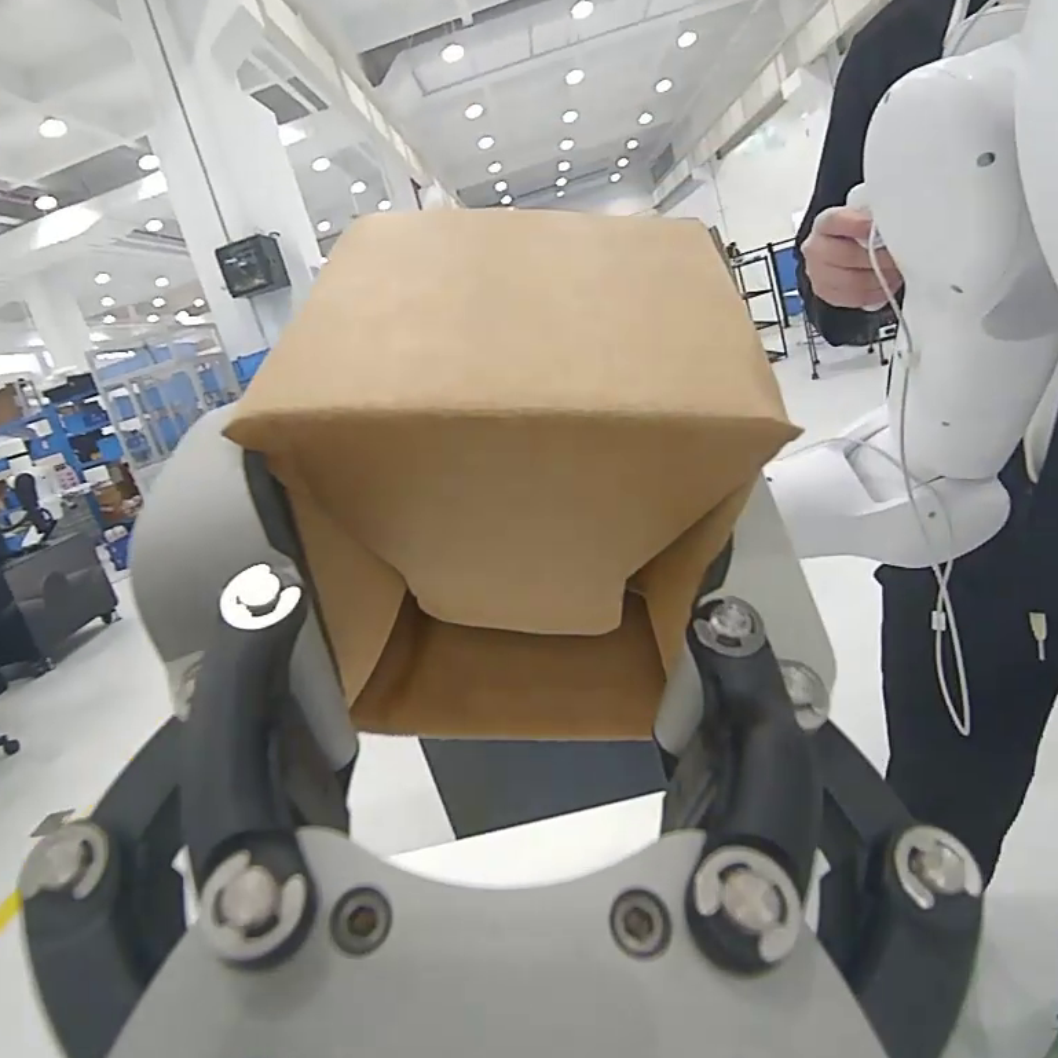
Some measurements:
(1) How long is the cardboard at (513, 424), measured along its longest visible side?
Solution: Estimated 10.5 cm.
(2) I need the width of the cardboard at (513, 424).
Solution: roughly 7.5 cm
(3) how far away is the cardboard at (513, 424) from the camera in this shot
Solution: That's 9.4 cm.
